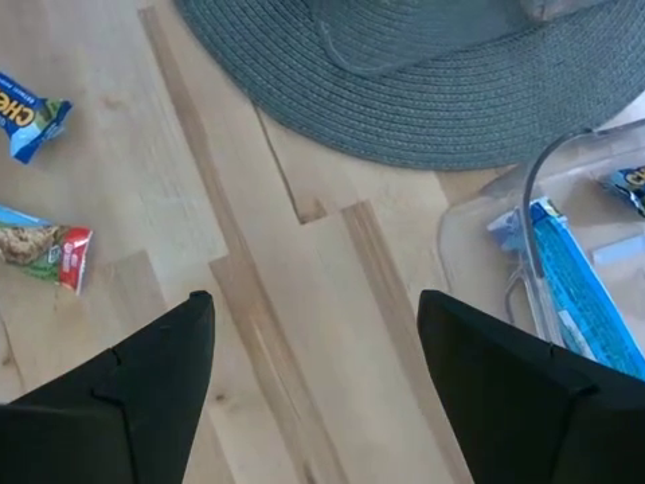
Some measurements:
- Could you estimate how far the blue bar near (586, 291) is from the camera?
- 25.3 cm.
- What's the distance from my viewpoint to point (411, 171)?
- 26.9 cm.
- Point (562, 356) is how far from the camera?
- 7.5 cm.
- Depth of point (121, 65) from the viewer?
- 24.9 cm.
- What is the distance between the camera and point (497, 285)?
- 27.3 cm.
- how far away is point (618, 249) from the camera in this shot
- 28.4 cm.
